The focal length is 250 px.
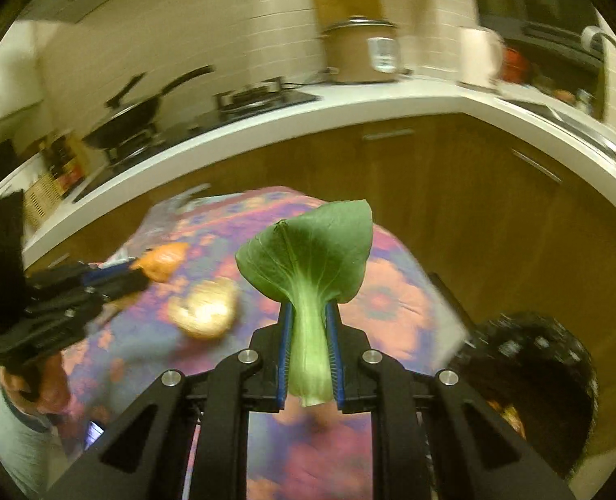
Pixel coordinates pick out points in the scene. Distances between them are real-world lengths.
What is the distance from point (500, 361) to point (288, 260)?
1.072 feet

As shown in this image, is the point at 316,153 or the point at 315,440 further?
the point at 316,153

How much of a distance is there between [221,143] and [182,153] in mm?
84

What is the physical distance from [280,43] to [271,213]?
2.816 ft

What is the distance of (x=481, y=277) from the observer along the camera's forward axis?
688mm

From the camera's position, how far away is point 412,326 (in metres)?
0.211

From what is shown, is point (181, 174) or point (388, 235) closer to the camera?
point (388, 235)

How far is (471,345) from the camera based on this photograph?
229mm

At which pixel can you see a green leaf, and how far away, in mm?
[312, 257], 106 mm

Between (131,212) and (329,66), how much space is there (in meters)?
0.771

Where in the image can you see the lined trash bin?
(547, 383)

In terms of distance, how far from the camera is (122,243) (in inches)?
20.03

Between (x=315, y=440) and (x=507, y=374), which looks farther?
(x=507, y=374)

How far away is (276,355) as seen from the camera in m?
0.080

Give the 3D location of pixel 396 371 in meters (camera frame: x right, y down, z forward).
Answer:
(0.028, 0.038, 0.068)

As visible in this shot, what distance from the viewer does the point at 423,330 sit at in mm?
211

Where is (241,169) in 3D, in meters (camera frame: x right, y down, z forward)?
(-0.142, -0.171, 0.500)

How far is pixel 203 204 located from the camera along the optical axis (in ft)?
1.521

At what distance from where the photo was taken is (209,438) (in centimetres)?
4.3
